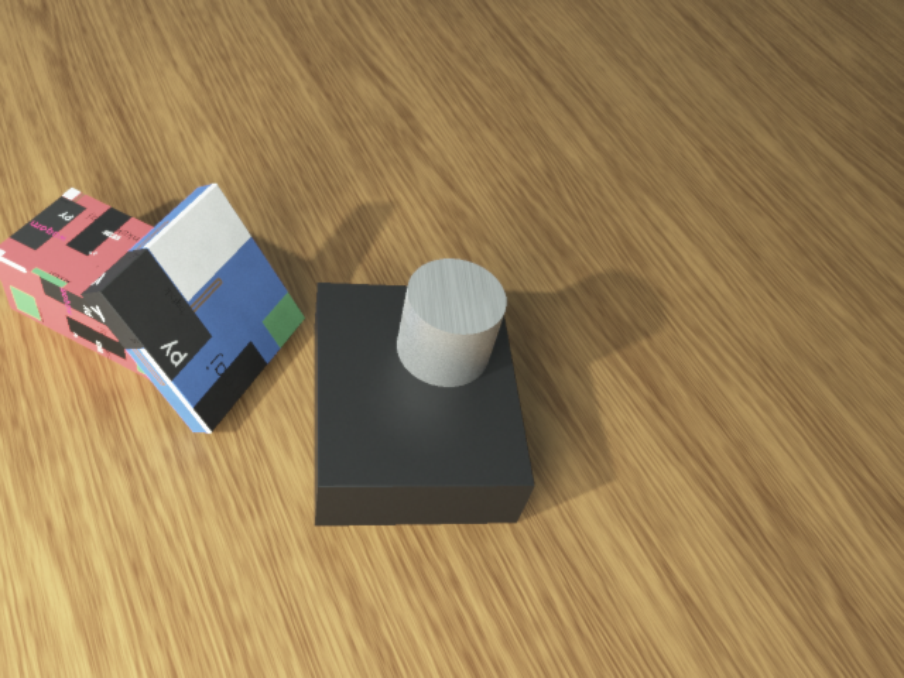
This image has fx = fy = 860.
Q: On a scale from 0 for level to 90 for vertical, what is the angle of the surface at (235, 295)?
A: 52 degrees.
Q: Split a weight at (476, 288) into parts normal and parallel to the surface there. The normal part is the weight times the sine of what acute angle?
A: 90 degrees.
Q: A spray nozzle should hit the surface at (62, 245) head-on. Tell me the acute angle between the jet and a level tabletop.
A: 90 degrees.
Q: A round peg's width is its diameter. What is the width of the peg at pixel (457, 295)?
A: 4.1 centimetres.
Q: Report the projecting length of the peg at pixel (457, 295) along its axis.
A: 3.6 centimetres.
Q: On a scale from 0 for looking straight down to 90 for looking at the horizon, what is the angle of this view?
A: 40 degrees.
